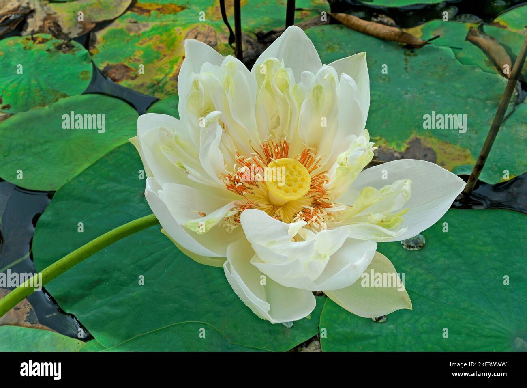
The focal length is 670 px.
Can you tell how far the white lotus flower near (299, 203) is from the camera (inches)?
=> The depth is 17.9 in.
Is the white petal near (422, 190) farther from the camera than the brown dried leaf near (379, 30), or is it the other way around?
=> The brown dried leaf is more distant.
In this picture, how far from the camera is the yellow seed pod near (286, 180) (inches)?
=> That's 17.4 in.
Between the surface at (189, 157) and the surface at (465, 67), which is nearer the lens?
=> The surface at (189, 157) is closer.
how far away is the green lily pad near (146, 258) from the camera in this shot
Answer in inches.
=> I'd estimate 20.2 in.
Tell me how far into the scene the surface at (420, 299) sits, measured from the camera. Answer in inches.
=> Its depth is about 19.6 in.
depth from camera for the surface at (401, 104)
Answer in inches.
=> It's about 23.5 in away.
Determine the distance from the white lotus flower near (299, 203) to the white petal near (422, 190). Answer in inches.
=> About 3.2 in apart.
